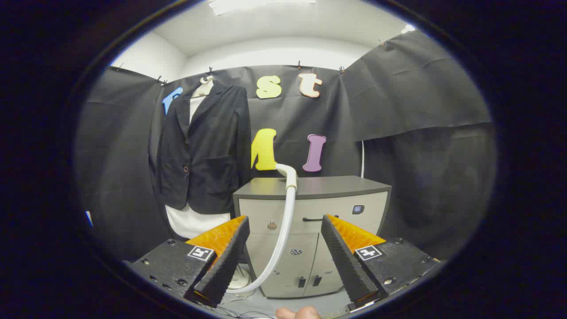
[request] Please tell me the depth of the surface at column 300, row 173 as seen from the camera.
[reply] ~41.4 in
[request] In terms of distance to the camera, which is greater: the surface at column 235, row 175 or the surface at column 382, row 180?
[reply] the surface at column 382, row 180
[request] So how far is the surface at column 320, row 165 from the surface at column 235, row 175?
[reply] ~28.8 in
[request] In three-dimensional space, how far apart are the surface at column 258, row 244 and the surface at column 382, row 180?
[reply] ~33.9 in
